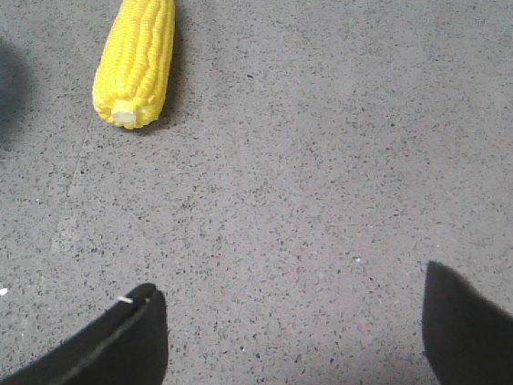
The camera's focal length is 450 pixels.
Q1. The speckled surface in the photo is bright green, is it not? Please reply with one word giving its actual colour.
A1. Grey

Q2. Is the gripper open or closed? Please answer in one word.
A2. Open

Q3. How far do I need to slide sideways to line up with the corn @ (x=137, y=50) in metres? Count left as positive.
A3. 0.116

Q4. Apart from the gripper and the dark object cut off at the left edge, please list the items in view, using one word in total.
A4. Corn

